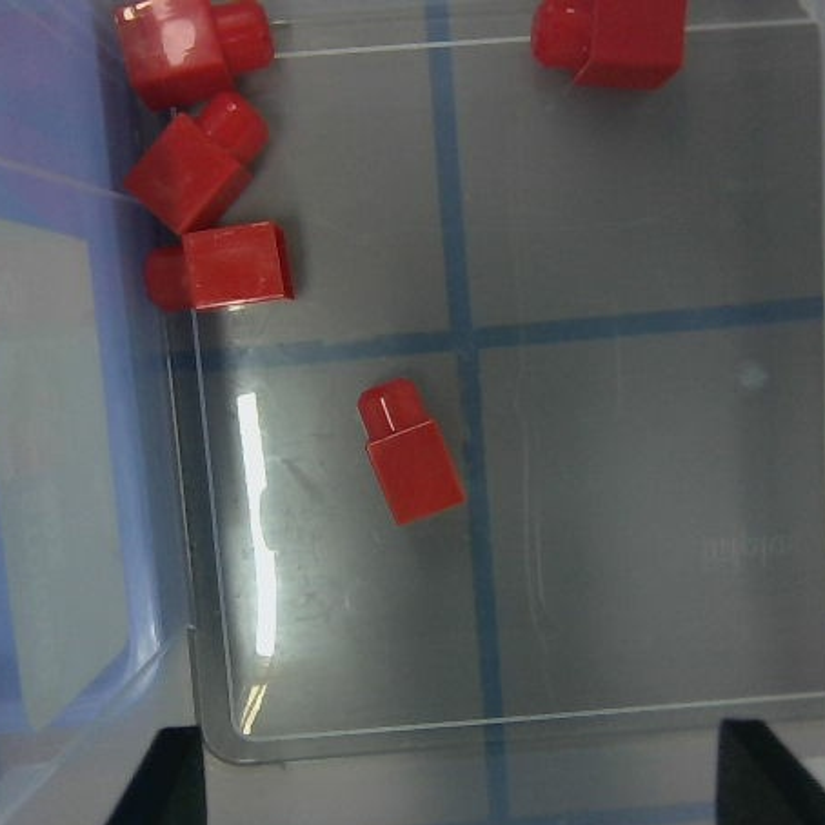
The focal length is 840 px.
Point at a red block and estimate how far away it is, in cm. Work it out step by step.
Pixel: (411, 458)
Edge pixels: (384, 384), (431, 514)
Apparent span = sqrt((431 - 384)^2 + (514 - 384)^2) = 138 px
Actual span: about 5.8 cm
Depth = focal length * actual span / apparent span = 840 * 5.8 / 138 = 35.3 cm
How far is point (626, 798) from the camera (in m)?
0.410
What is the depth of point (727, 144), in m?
0.370
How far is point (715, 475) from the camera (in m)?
0.389
